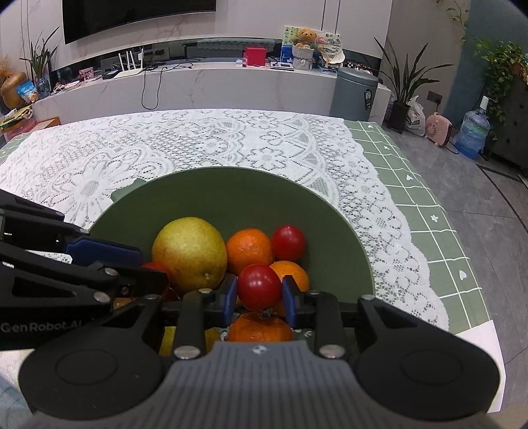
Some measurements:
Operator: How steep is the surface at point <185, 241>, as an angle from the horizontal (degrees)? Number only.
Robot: 10
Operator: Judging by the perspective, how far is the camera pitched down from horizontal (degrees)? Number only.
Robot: 45
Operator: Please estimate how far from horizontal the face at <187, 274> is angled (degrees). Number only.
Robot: 51
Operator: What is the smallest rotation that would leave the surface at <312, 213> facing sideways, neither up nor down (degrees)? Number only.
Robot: 22
